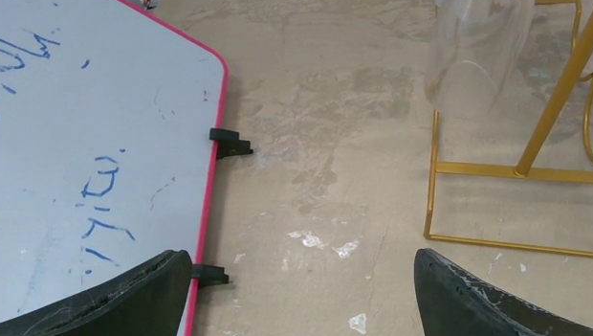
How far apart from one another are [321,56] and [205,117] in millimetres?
178

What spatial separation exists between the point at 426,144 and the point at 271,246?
0.639ft

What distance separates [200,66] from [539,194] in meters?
0.385

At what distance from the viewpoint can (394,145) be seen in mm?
440

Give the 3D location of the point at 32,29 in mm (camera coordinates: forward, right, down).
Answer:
(377, -229, -120)

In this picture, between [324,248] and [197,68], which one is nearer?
[324,248]

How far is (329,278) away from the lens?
1.231 feet

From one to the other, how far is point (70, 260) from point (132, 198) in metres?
0.072

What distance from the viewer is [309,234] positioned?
405 millimetres

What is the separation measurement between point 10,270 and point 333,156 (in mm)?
299

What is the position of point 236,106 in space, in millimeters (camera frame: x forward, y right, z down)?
(521, -73, -75)

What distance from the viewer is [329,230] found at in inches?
15.81

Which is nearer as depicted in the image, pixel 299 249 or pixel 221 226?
pixel 299 249

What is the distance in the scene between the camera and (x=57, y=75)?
37.3 centimetres

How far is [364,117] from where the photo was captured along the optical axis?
46.9 centimetres

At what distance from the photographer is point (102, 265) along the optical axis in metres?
0.331

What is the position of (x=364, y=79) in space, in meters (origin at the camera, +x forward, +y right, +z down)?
(0.501, 0.084, -0.106)

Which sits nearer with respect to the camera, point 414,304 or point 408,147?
point 414,304

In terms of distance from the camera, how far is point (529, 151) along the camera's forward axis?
0.316m

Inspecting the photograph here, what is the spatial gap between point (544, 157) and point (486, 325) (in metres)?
0.378

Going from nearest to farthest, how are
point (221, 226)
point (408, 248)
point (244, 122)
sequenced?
point (408, 248)
point (221, 226)
point (244, 122)

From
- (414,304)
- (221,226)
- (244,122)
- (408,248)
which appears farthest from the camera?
(244,122)

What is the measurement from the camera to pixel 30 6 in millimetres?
384
